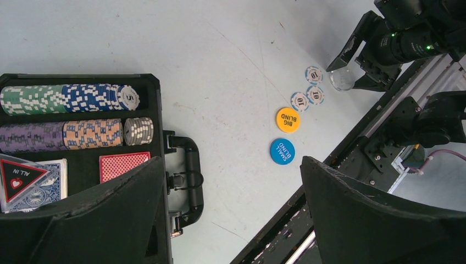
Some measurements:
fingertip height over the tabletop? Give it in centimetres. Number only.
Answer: 27.1
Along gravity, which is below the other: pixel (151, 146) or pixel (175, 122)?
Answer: pixel (175, 122)
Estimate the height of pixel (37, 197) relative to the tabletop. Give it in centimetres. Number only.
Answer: 6.1
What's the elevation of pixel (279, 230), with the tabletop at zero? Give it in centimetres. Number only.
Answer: 0.0
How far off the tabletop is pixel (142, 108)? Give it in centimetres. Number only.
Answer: 4.4
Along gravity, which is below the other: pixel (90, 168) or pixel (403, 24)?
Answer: pixel (90, 168)
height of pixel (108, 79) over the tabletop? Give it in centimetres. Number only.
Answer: 5.4
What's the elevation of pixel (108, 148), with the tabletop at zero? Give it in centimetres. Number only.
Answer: 5.5
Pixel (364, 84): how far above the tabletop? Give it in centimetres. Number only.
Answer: 3.7
